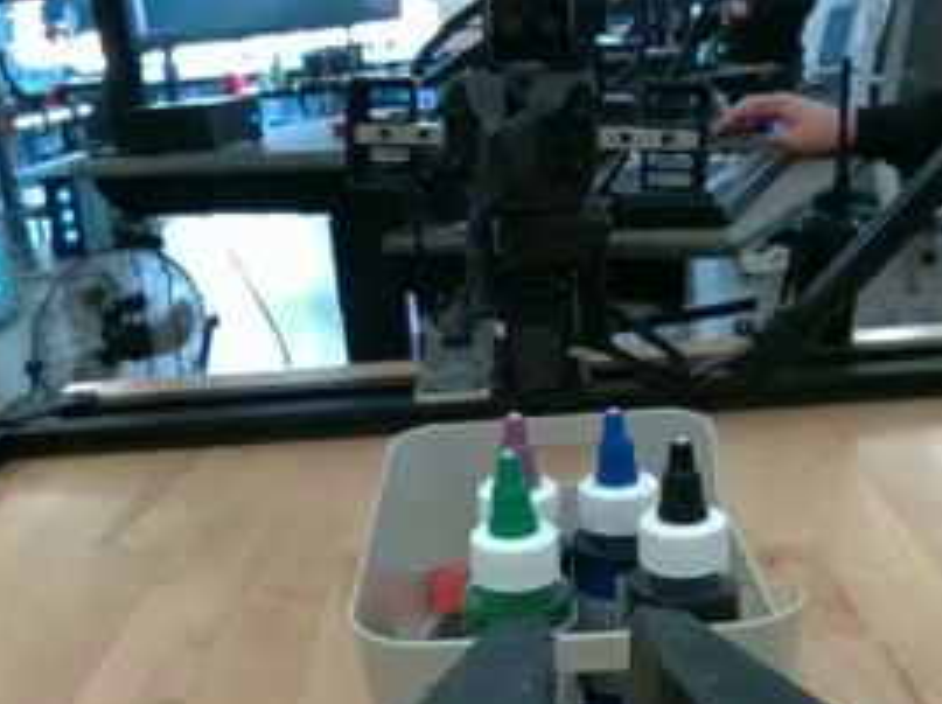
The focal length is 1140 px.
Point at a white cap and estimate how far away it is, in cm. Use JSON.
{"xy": [516, 565], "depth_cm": 34.3}
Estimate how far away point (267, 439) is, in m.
0.749
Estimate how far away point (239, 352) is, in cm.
346.6
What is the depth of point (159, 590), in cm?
55.6
